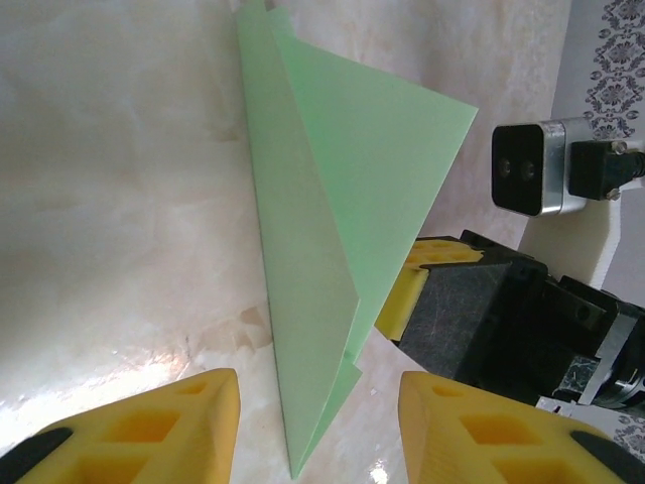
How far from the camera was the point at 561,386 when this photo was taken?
0.147 m

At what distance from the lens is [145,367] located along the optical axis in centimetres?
12.4

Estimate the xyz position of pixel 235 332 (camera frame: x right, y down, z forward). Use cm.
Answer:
(-3.1, 3.4, 15.3)

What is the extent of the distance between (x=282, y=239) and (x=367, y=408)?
0.171m

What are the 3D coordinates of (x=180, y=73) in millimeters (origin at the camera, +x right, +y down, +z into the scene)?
(-40, -51, 116)

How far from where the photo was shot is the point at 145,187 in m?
0.114

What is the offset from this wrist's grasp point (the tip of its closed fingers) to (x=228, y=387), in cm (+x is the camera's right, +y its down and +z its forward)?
(-2.0, -0.4, -0.9)

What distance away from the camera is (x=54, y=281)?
10.0cm

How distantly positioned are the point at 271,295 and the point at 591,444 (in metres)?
0.118

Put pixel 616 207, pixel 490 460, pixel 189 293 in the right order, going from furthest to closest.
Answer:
1. pixel 616 207
2. pixel 189 293
3. pixel 490 460

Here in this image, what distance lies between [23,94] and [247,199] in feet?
0.239

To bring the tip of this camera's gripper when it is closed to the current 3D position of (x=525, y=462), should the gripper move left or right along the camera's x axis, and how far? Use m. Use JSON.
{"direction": "right", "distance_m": 0.031}

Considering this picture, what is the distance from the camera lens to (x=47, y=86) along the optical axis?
91 mm

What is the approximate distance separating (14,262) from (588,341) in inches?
7.38

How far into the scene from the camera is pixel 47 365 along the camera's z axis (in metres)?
0.102

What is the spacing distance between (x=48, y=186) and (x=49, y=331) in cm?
3.7

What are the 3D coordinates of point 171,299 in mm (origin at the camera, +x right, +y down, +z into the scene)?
(-47, 18, 128)

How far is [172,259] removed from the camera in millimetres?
126

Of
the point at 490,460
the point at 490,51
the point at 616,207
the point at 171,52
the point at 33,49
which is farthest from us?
the point at 490,51

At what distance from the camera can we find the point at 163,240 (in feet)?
0.399

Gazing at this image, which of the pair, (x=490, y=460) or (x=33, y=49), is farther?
(x=33, y=49)

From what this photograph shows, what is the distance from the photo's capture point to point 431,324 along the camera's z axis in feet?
0.534

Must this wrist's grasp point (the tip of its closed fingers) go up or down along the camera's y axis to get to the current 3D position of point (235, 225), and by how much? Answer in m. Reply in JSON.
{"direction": "up", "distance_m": 0.041}

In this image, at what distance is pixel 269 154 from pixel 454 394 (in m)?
0.091

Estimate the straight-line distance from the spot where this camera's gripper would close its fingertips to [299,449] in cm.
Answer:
10.9

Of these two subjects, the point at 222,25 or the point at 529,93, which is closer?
the point at 222,25

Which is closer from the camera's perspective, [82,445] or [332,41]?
[82,445]
